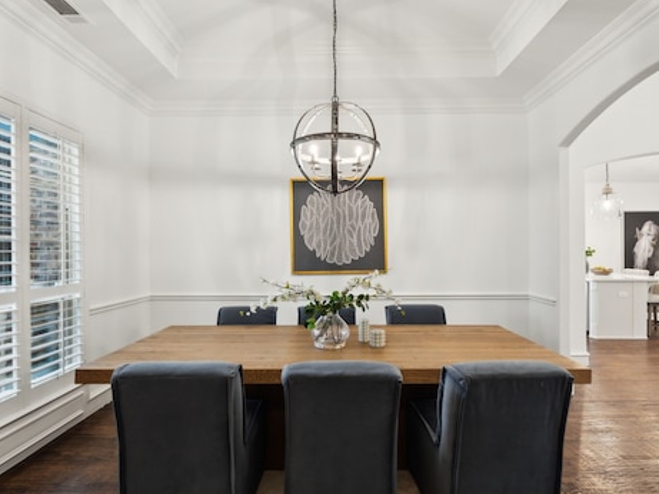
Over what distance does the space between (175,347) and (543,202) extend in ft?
11.7

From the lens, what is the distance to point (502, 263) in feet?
15.4

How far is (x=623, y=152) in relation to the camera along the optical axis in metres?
4.92

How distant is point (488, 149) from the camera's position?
4670 mm

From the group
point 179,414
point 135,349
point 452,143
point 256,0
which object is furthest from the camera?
point 452,143

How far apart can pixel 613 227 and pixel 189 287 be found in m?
9.25

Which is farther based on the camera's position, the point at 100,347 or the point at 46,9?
the point at 100,347

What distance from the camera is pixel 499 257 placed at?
4690mm

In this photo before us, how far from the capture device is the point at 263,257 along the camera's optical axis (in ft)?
15.6

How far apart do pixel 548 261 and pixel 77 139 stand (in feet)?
13.5

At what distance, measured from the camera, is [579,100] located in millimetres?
3620

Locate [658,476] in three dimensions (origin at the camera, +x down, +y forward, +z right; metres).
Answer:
(1.32, 2.59, 1.90)

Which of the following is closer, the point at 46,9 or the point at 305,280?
the point at 46,9

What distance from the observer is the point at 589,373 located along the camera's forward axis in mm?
2078

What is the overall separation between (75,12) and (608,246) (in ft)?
34.3

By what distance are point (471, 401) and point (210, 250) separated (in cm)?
354

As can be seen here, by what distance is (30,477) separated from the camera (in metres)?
2.64

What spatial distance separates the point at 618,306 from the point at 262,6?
20.2 ft

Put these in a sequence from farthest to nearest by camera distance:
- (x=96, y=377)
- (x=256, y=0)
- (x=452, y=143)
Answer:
(x=452, y=143)
(x=256, y=0)
(x=96, y=377)

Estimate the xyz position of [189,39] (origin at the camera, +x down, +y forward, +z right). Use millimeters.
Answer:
(-1760, 3917, -1182)

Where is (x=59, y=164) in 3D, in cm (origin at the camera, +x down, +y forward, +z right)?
(-57, 324, -188)

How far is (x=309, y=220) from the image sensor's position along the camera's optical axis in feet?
15.4

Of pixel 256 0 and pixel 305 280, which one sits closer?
pixel 256 0
